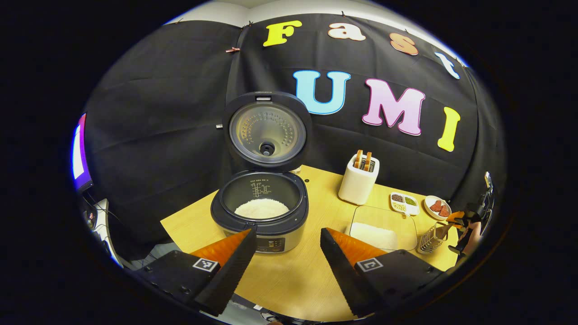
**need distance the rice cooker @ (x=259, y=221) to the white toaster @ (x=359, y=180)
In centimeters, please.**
About 37 centimeters, straight-line.

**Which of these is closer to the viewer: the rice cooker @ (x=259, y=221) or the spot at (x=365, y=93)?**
The rice cooker @ (x=259, y=221) is in front.

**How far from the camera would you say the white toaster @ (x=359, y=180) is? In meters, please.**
That's 0.46 meters.

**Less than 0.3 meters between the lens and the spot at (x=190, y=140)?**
no

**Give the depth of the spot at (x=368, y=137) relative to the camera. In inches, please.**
Somewhere near 26 inches.

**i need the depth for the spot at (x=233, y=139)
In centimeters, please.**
Roughly 37 centimeters.

